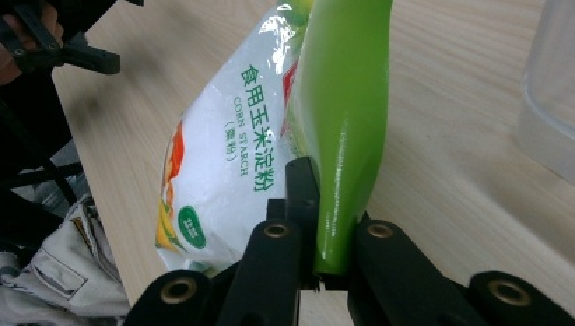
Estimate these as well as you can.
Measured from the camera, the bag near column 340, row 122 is 8.0 centimeters away.
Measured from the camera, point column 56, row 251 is 29.0 centimeters away.
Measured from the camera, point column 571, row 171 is 14.3 centimeters away.
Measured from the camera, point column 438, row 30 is 21.9 centimeters away.
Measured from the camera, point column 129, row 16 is 41.8 centimeters away.
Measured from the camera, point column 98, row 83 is 38.1 centimeters away.
